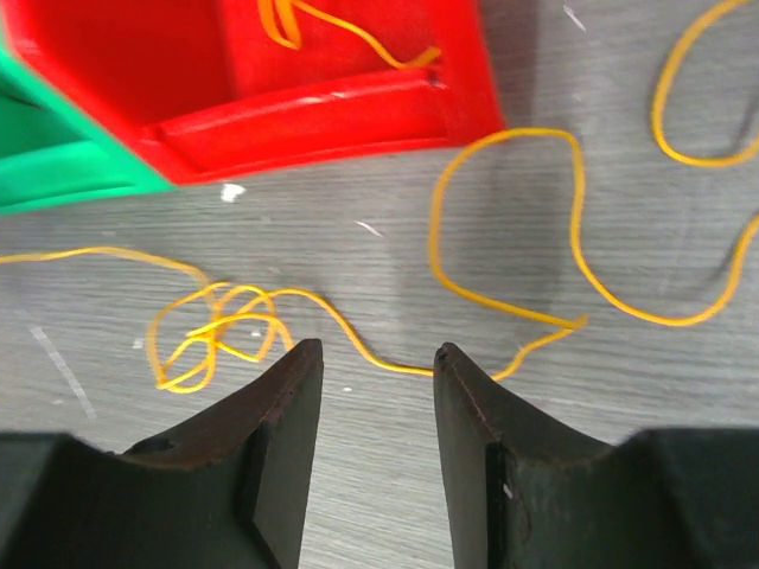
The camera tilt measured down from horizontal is 61°.
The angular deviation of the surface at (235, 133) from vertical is 47°.
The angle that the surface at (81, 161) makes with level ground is 34°.
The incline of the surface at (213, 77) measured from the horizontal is 85°.
